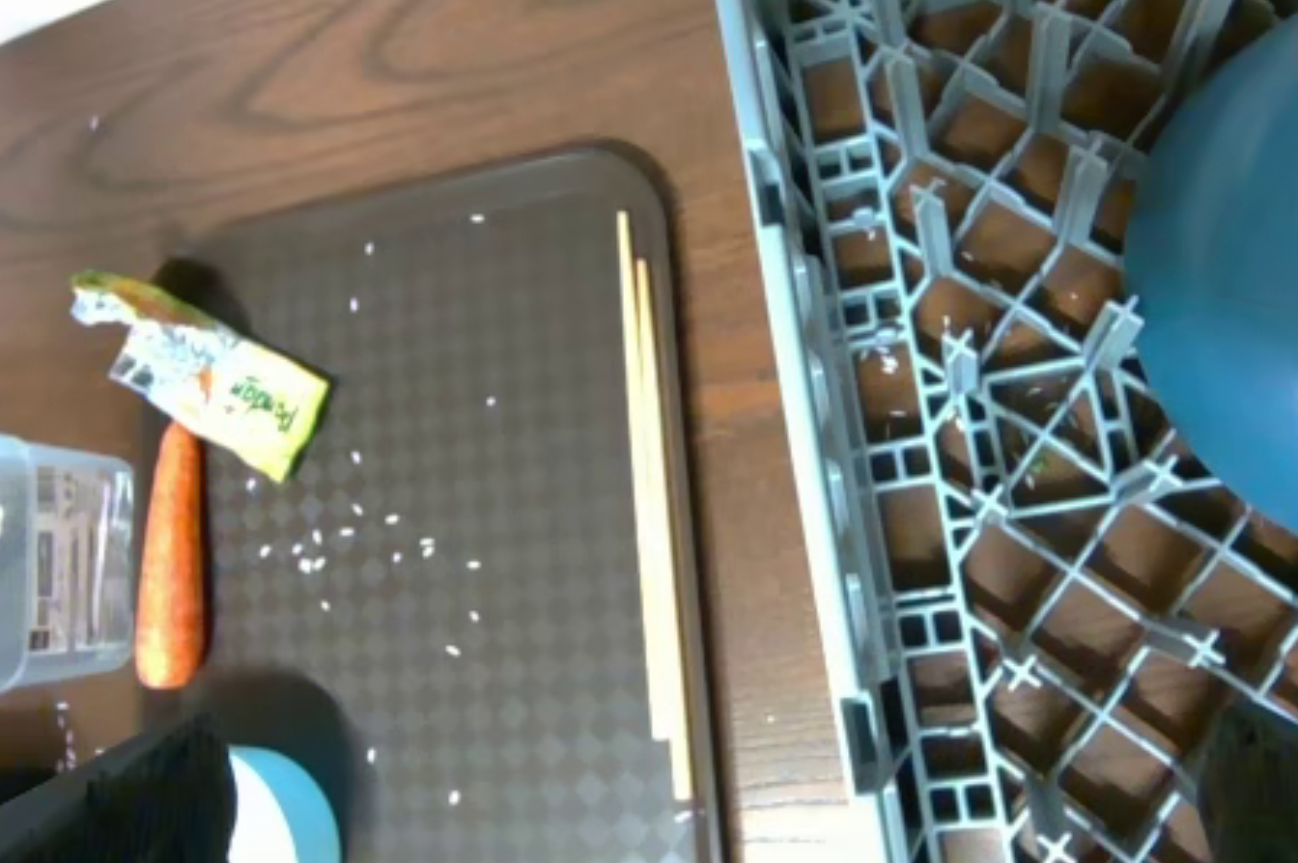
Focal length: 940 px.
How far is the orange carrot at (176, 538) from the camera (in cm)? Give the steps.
True span ≈ 13.2 cm
Endpoints: (166, 688), (184, 425)
Apparent span = √((184 - 166)² + (688 - 425)²) = 264 px
Distance from the camera = focal length × true span / apparent span = 940 × 13.2 / 264 = 47.0 cm
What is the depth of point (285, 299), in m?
0.49
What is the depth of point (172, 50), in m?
0.54
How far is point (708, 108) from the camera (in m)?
0.44
